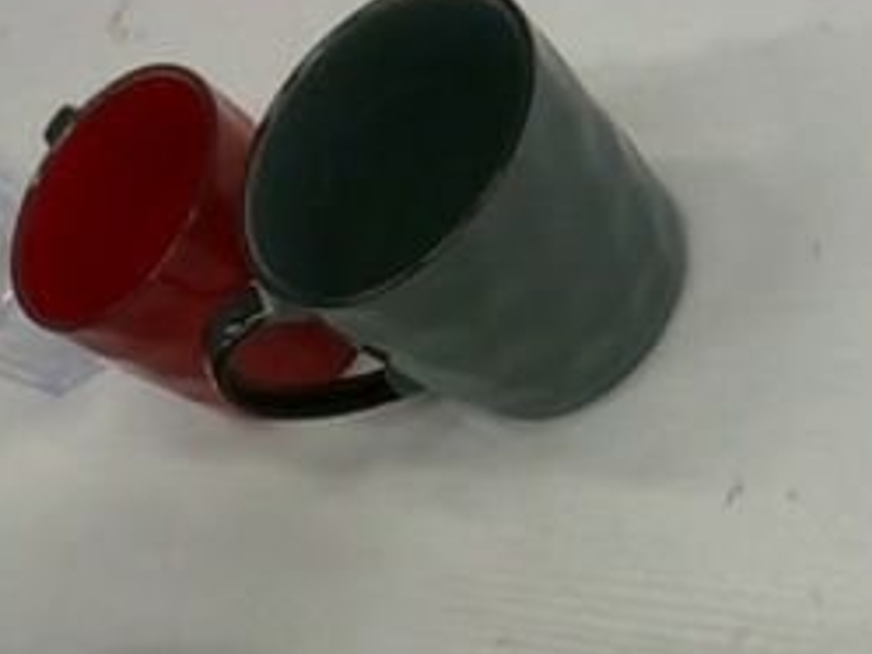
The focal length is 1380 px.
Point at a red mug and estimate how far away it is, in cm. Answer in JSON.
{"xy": [124, 243], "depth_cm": 45.9}
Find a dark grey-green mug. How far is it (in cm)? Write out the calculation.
Position in the image: (411, 208)
Edges: (243, 197), (667, 197)
Size in the image = 667 - 243 = 424 px
Actual size ≈ 11.0 cm
Depth = focal length · actual size / size in the image = 1380 · 11.0 / 424 = 35.8 cm
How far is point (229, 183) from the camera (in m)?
0.387
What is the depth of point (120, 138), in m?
0.439
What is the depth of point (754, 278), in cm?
35.3
